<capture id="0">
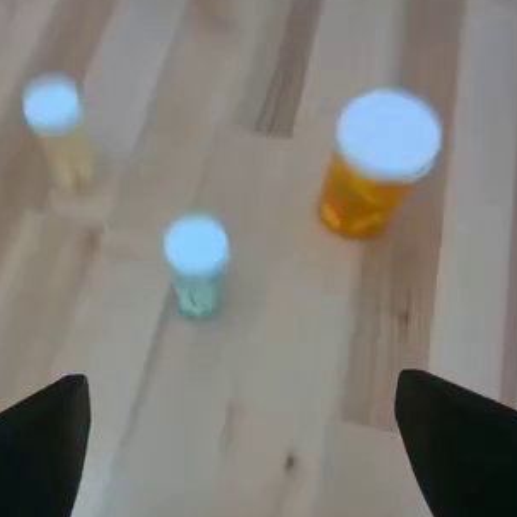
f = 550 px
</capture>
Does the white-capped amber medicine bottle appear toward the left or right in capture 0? right
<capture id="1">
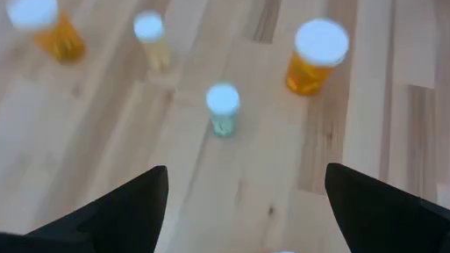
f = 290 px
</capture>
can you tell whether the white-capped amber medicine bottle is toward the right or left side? right
